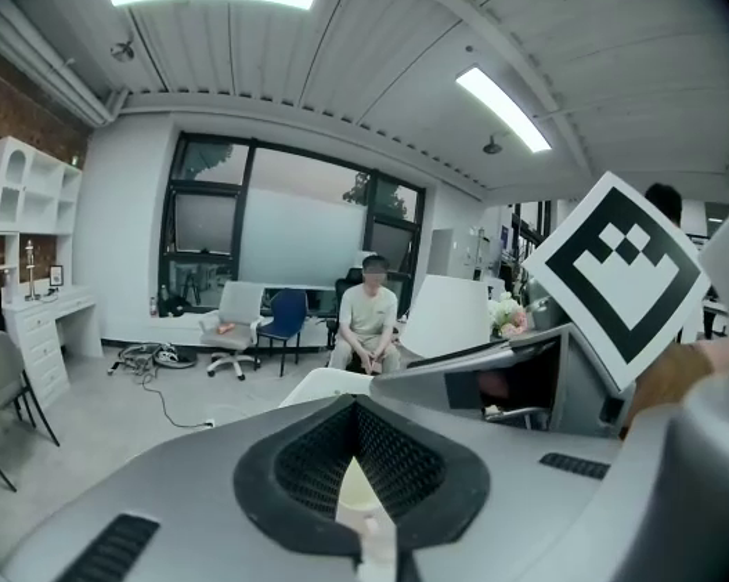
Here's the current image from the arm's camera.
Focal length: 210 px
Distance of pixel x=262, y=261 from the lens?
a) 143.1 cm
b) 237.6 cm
b
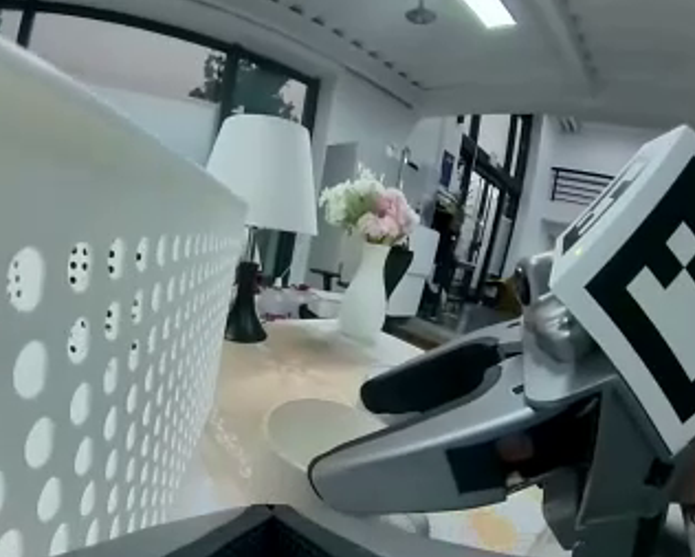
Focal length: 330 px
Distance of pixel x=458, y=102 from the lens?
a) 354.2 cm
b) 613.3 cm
a
